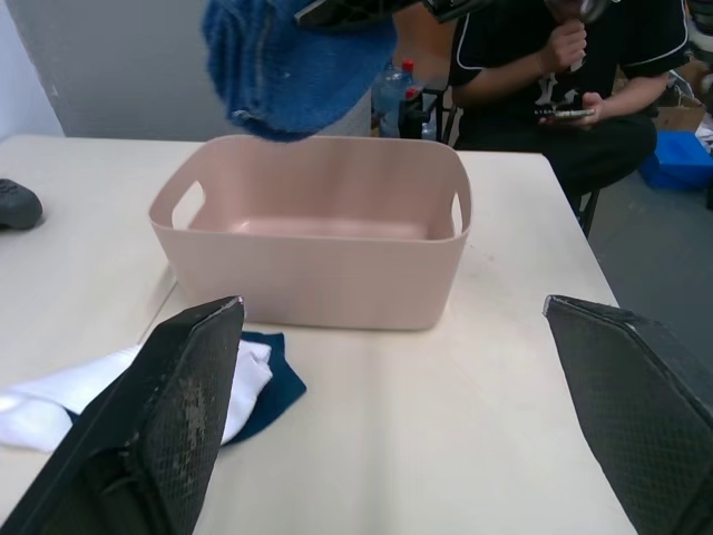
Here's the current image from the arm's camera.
In camera coordinates, the spot at pixel column 544, row 172 has a depth of 22.5 inches.
In camera coordinates, the spot at pixel column 314, row 38 has a depth of 8.5 inches.
The spot at pixel column 250, row 356 is farther from the camera than the spot at pixel column 195, row 437 by 8.9 inches.
The range offset of the spot at pixel column 406, row 233 beyond the spot at pixel column 615, row 395 is 14.6 inches.
